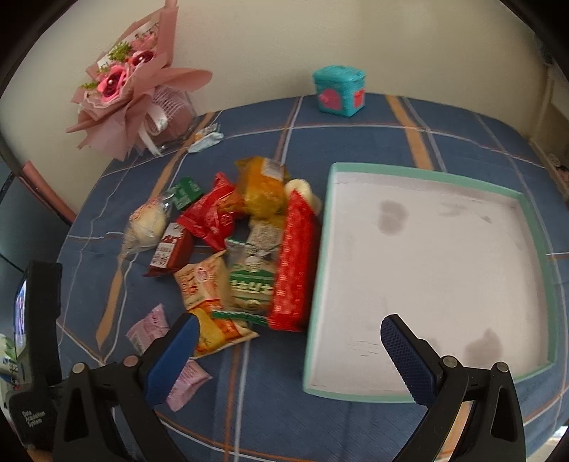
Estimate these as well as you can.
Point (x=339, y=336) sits 18 centimetres from the camera.
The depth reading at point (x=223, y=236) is 23 centimetres.
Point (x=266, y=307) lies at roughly 17 centimetres from the camera.
